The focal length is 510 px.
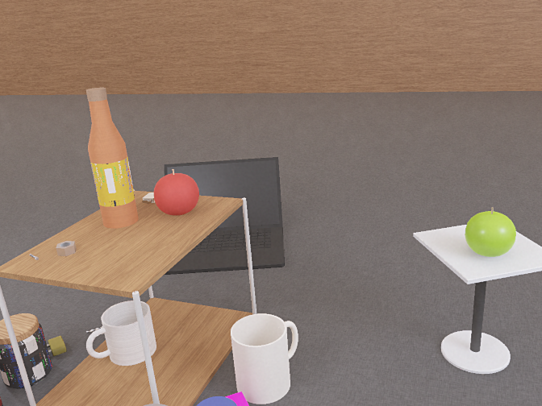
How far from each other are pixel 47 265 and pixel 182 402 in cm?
30.7

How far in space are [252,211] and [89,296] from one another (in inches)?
19.40

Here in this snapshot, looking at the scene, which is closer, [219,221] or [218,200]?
[219,221]

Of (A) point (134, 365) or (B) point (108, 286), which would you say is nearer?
(B) point (108, 286)

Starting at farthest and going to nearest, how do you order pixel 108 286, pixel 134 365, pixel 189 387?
pixel 134 365, pixel 189 387, pixel 108 286

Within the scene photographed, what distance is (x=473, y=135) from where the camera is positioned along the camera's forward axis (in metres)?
2.27

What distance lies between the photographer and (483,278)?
29.42 inches

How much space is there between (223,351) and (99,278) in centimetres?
32.8

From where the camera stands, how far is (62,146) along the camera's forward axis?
2618 millimetres

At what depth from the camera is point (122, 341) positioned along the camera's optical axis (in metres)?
0.92

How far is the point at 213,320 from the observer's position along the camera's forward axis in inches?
41.50

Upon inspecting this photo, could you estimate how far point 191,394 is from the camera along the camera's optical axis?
85.6 centimetres

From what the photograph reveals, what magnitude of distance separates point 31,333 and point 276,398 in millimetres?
437

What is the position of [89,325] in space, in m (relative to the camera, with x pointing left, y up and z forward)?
(0.380, -0.258, 1.084)

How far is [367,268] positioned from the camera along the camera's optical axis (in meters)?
1.23

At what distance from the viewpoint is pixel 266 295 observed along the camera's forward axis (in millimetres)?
1146

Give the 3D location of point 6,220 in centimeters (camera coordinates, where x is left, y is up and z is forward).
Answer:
(86.1, -5.7, 169.5)

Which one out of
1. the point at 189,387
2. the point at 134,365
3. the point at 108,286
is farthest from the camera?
the point at 134,365

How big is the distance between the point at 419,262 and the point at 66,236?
2.617 ft

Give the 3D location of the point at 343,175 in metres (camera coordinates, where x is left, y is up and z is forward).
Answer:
(-0.269, 0.102, 1.886)

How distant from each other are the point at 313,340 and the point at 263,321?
0.495 feet

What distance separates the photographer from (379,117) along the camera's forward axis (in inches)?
108.29
